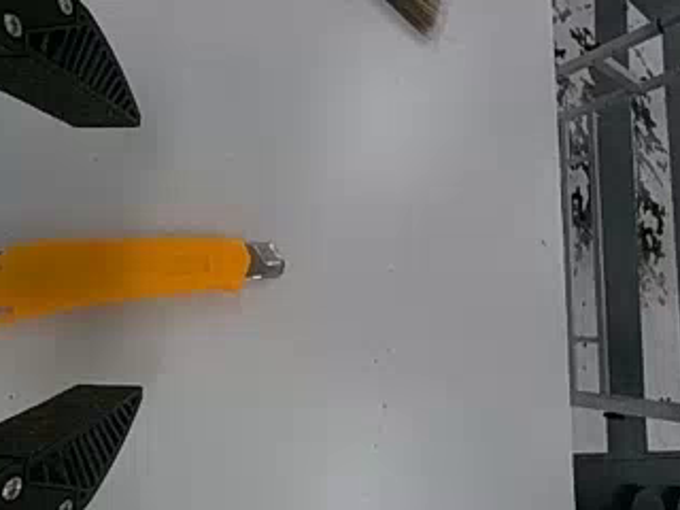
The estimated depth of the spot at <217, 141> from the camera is 26cm.
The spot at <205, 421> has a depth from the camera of 23cm.
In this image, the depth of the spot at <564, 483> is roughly 40cm.
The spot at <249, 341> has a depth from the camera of 25cm.
